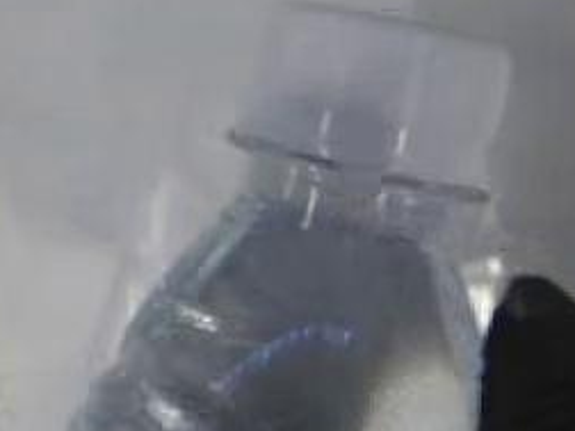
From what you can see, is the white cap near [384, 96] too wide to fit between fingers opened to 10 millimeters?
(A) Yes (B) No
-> (A)
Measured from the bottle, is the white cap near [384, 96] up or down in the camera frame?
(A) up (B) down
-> (A)
